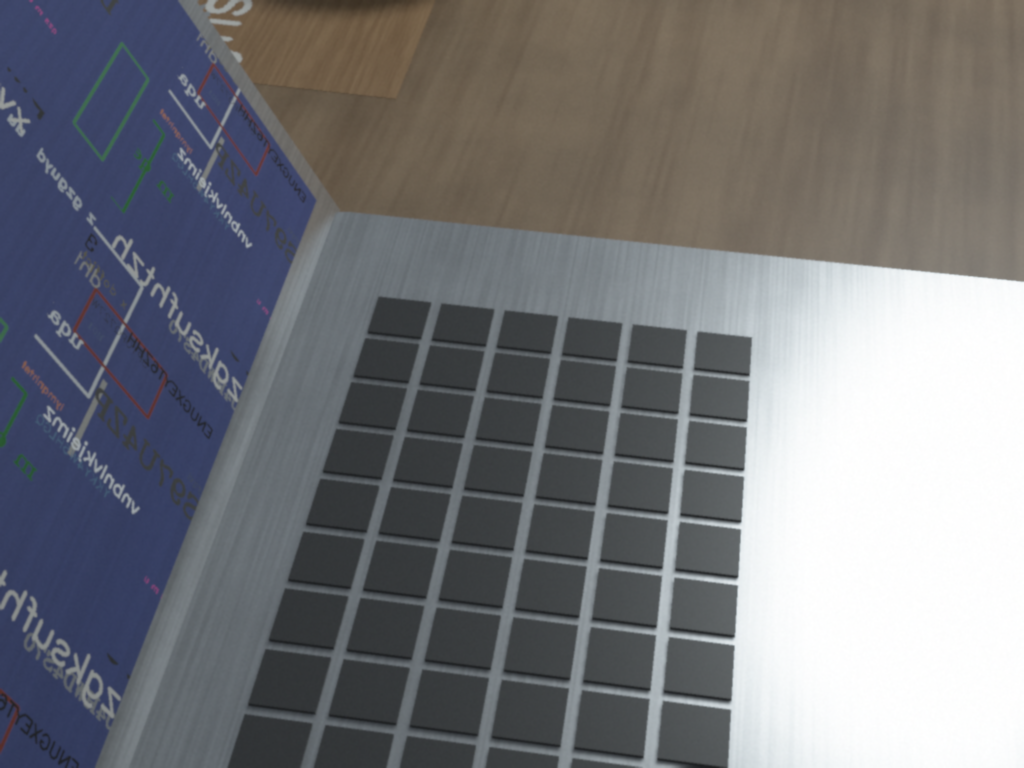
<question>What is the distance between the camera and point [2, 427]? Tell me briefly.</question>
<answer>Looks like 357 millimetres.</answer>
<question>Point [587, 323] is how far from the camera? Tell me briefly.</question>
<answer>479 millimetres or so.</answer>
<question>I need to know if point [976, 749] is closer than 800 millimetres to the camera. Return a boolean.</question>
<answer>true</answer>
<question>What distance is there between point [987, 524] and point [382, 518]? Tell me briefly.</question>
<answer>approx 157 millimetres</answer>
